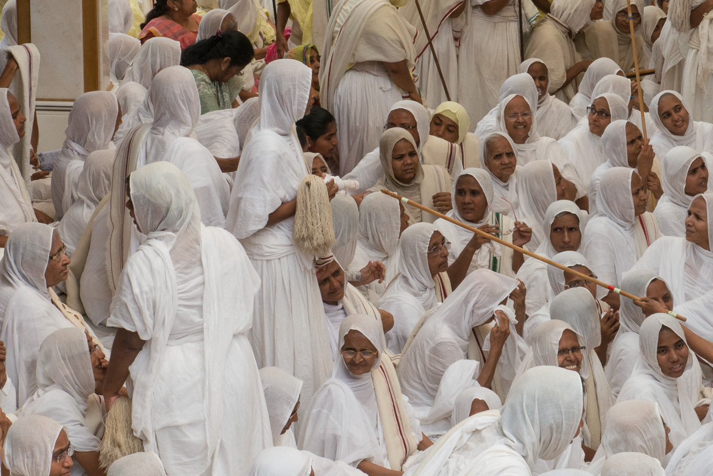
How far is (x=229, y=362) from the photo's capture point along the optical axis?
9.21 metres

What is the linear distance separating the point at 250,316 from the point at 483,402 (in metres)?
1.53

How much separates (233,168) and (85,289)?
181 centimetres

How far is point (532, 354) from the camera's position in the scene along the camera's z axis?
11346 millimetres

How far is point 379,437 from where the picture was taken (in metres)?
10.8

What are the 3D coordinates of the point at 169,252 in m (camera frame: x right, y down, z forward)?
(-0.61, 0.05, 8.82)

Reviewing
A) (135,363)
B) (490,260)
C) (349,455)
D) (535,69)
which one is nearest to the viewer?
(135,363)

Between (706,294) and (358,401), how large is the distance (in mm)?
2691

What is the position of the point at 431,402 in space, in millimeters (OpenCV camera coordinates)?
(330, 718, 11857)

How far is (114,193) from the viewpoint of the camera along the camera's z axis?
11978mm

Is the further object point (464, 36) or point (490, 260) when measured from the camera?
point (464, 36)

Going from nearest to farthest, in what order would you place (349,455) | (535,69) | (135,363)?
(135,363) → (349,455) → (535,69)

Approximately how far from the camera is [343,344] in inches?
423

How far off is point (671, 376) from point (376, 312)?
1.37 m

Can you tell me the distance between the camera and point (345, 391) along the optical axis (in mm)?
10646

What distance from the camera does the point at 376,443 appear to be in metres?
10.7

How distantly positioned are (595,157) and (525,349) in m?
4.45

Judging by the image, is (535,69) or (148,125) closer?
(148,125)

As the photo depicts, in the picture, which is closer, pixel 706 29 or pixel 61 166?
pixel 61 166

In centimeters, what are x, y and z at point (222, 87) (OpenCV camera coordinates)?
(-72, -81, 1456)

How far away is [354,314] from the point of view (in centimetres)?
1097

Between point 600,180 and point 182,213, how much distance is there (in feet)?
19.1

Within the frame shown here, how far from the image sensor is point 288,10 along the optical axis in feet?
63.8
